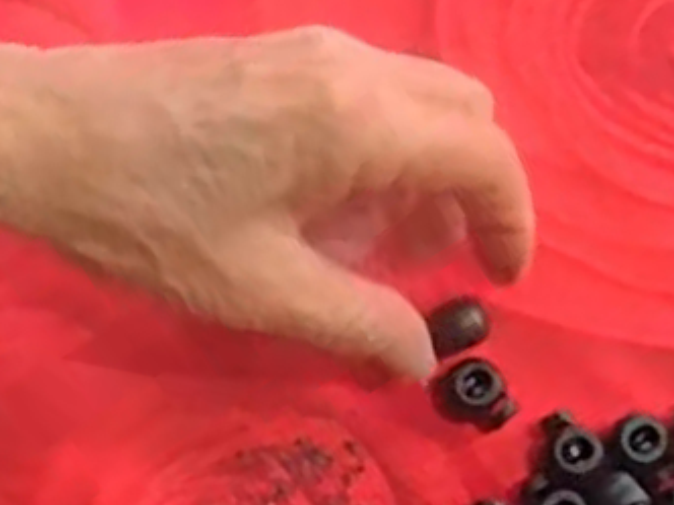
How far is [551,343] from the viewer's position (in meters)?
0.33

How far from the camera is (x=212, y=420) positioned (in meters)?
0.33

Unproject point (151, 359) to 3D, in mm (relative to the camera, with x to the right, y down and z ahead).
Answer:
(-49, 29, 338)

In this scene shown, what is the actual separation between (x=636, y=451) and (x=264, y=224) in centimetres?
11.2

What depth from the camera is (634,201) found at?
34.5 centimetres

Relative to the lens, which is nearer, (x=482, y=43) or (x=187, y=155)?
(x=187, y=155)

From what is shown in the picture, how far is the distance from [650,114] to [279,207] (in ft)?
0.43

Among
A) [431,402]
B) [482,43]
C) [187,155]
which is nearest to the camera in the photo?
[187,155]

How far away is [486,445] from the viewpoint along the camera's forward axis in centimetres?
32.6

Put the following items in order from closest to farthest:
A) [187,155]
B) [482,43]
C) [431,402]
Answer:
[187,155], [431,402], [482,43]

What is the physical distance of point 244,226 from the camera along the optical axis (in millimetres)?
275

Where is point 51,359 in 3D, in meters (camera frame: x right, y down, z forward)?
(-0.075, 0.028, 0.335)

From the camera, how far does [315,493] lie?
326mm

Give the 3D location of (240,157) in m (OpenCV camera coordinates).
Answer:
(-0.020, -0.020, 0.268)

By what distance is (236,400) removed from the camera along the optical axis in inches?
13.14

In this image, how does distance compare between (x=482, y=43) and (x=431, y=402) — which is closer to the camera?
(x=431, y=402)

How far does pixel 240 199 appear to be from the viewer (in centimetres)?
27.1

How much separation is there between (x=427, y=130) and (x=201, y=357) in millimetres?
96

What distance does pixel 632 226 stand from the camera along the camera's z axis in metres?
0.34

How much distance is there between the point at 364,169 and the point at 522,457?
0.309ft

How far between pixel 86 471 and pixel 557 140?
0.15m

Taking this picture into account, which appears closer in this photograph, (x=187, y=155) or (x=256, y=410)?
(x=187, y=155)
